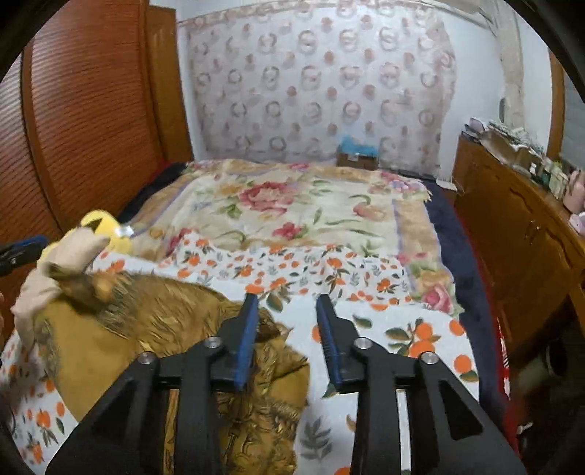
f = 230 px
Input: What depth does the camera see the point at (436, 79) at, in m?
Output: 1.071 metres
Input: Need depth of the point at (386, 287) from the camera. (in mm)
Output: 538 millimetres
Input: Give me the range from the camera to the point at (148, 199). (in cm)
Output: 93.4 centimetres
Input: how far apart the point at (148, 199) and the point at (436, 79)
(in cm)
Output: 208.0 centimetres
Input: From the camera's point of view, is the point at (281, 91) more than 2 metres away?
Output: No
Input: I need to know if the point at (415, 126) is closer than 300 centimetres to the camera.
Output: Yes
